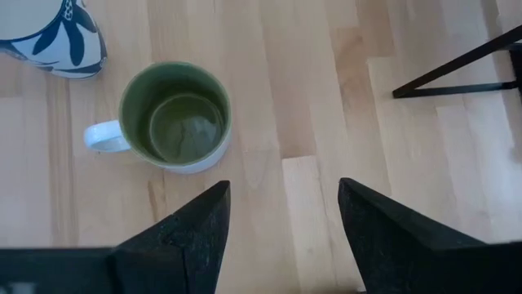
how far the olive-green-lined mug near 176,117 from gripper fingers approx. 23.5 centimeters
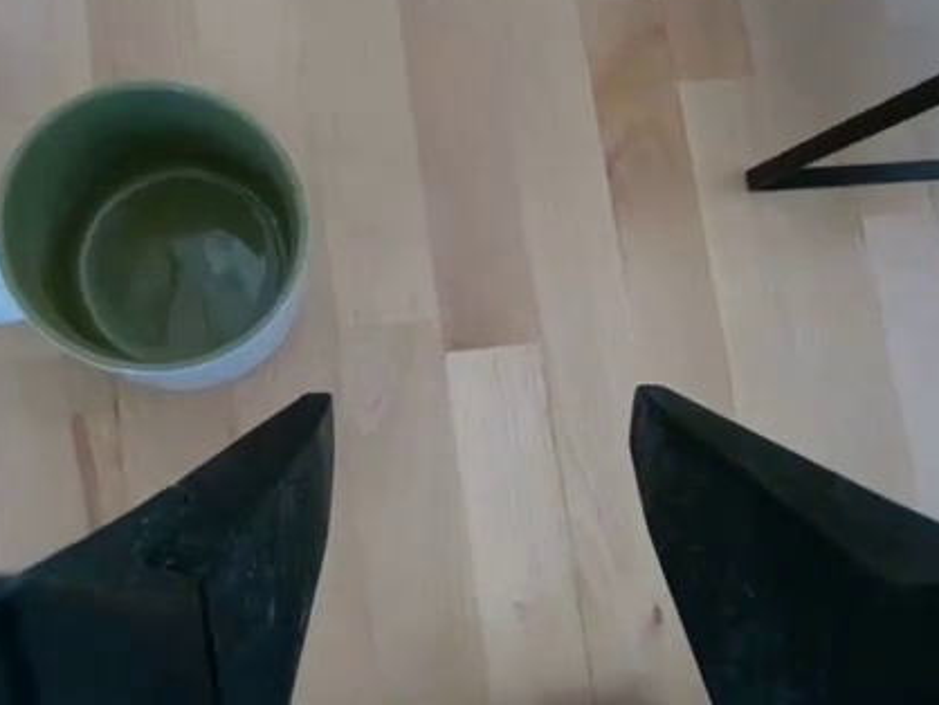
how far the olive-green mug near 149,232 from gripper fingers approx. 23.9 centimeters
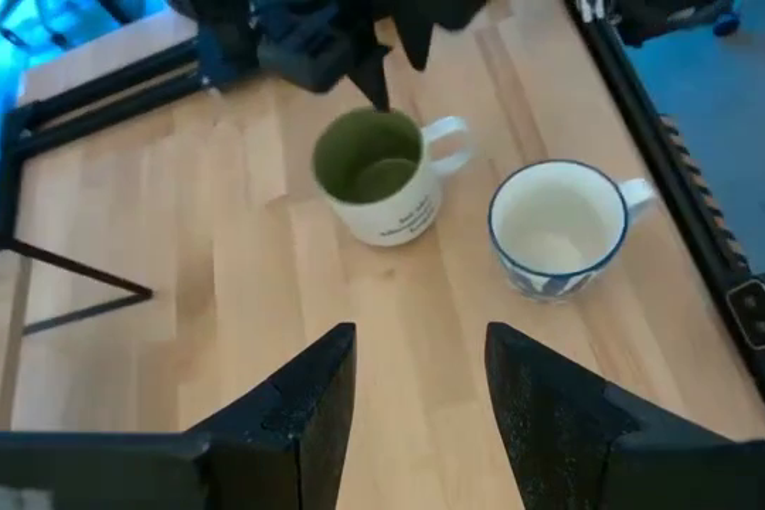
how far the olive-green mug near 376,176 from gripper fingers approx. 36.2 centimeters
